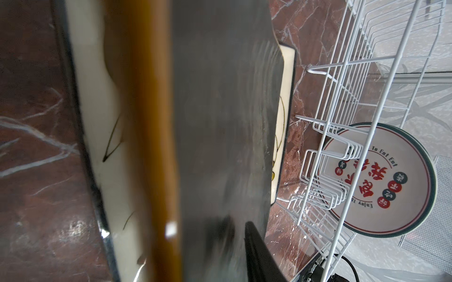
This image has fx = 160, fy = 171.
Q: Determine the left-right offset of the end plate @ (x=381, y=181) from the fingertips. In millimeters, please.
A: About 288 mm to the right, I think.
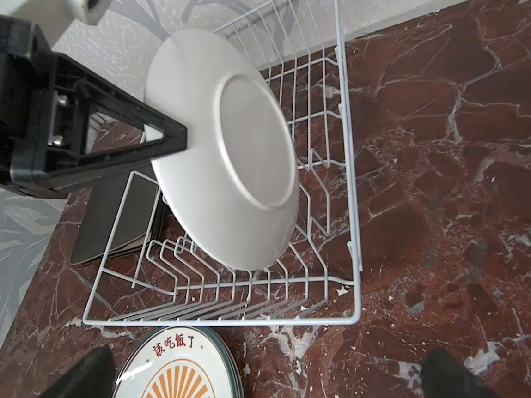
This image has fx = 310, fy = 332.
Q: Determine the left-right offset of the round white plate @ (x=229, y=145) from the fingertips. In millimeters, please.
A: About 22 mm to the left, I think.
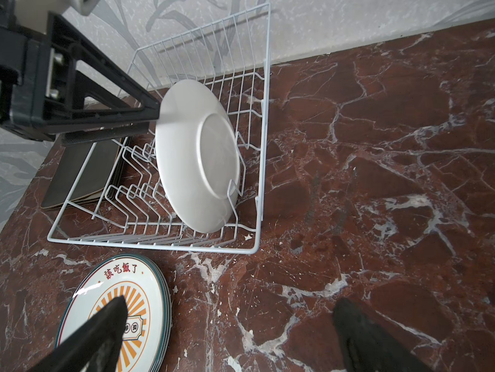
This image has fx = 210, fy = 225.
Q: Determine the left-right offset of the round white ceramic plate @ (x=194, y=161) from the fingertips. In millimeters, please.
A: About 36 mm to the left, I think.
